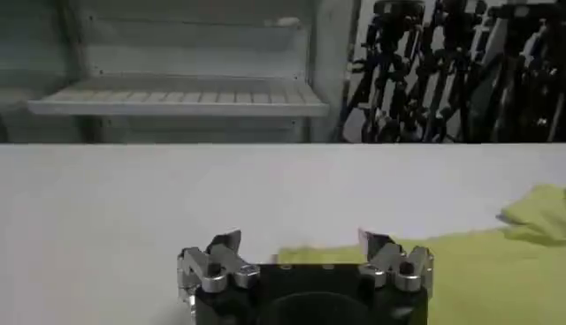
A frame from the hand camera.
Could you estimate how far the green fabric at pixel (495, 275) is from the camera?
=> ~10.5 in.
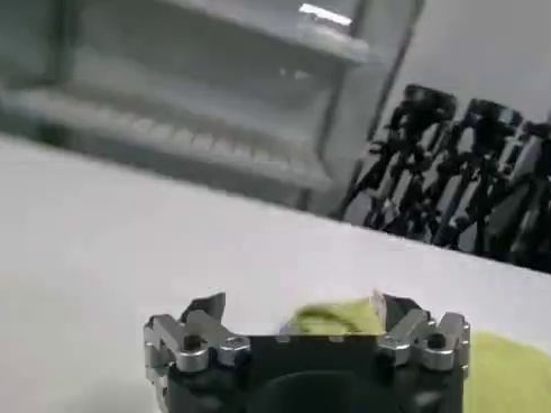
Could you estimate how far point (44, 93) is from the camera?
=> ~41.4 in.
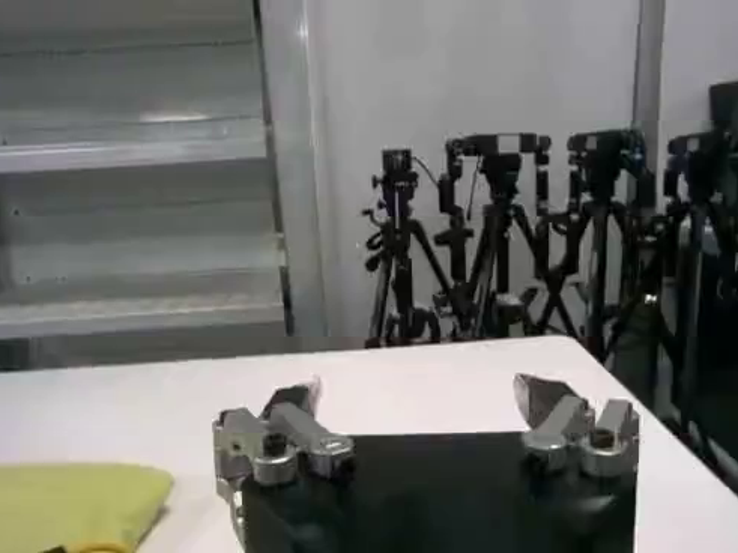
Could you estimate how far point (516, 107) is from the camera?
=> ~63.8 in.
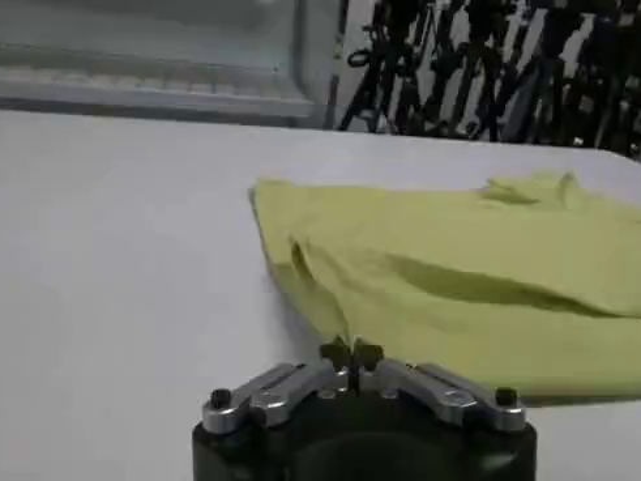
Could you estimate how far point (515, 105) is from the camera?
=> ~60.0 in.
